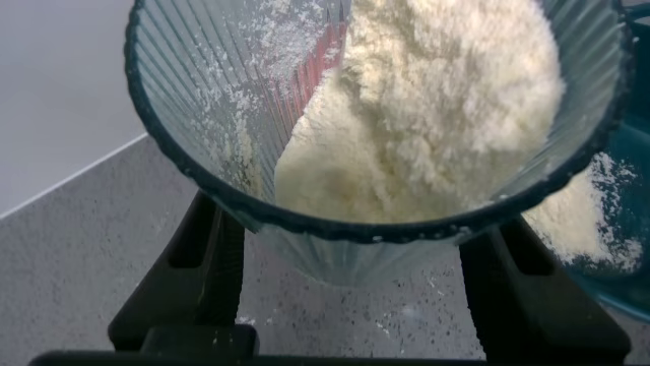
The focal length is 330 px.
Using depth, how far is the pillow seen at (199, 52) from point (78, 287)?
No pillow visible
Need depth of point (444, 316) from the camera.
Approximately 26.1 cm
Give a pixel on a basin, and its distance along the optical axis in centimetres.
(637, 264), 23.6 cm
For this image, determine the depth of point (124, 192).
Approximately 39.5 cm
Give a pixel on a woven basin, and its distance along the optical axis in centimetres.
No woven basin visible
